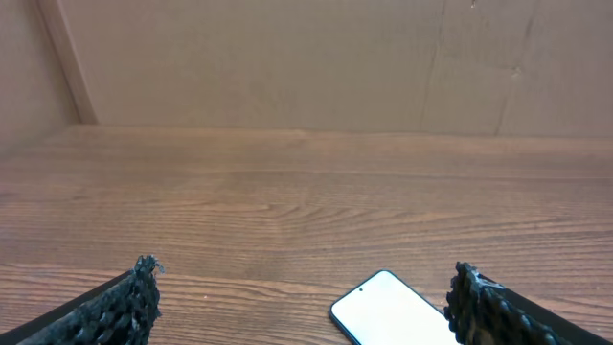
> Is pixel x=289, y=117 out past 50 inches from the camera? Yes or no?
no
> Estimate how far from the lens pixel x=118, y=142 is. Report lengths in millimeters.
583 millimeters from the camera.
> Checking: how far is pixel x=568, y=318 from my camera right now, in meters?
The camera is 0.264 meters from pixel x=568, y=318.
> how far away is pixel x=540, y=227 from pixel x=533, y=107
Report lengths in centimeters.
roughly 30.8 centimeters
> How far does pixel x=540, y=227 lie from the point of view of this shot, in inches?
14.4 inches or so.
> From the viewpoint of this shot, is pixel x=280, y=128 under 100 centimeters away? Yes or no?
yes
